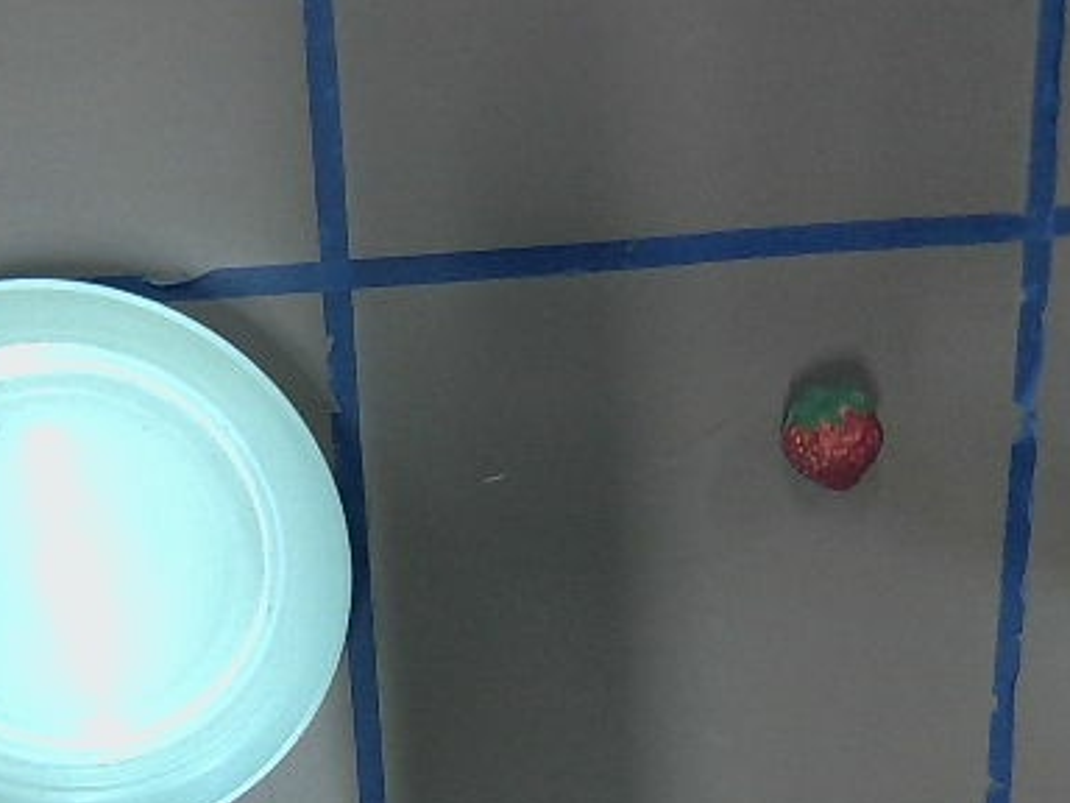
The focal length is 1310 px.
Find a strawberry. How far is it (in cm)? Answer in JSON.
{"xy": [831, 439], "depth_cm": 42.9}
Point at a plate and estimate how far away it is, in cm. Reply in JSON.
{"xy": [51, 567], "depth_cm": 45.0}
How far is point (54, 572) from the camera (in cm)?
45.1
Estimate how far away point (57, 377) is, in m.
0.431
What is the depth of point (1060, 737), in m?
0.494
